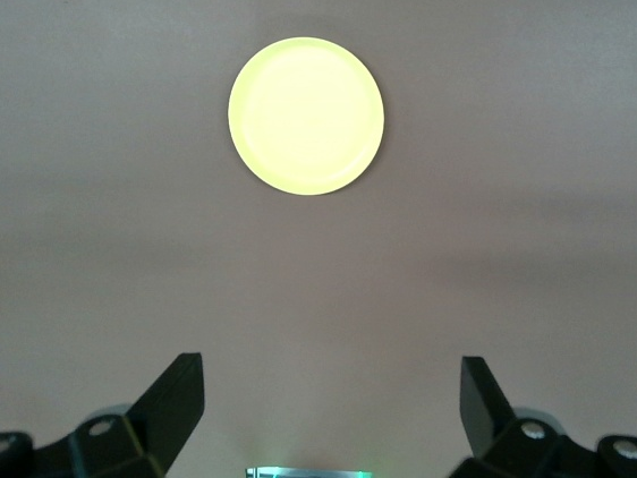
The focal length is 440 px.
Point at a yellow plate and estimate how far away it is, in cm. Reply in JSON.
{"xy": [306, 103], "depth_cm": 53.1}
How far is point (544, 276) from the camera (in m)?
0.59
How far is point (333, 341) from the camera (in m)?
0.62
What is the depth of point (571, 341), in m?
0.62
